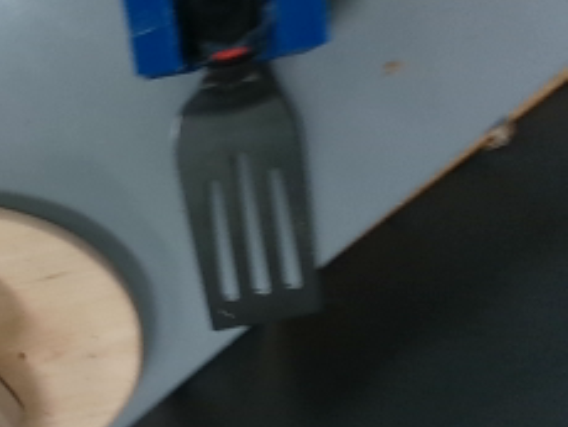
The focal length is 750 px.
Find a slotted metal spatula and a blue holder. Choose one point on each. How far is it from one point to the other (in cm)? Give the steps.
Slotted metal spatula: at (240, 146), depth ≈ 24.9 cm
Blue holder: at (295, 11), depth ≈ 18.9 cm
Gap in the image plane ≈ 3.1 cm
Depth gap = 24.9 − 18.9 = 6.0 cm
Straight-line distance = √(gap in the image plane² + depth gap²) = √(3.1² + 6.0²) = 6.8 cm
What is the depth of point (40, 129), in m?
0.246
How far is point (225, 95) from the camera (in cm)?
23.7
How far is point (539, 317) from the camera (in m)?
0.390
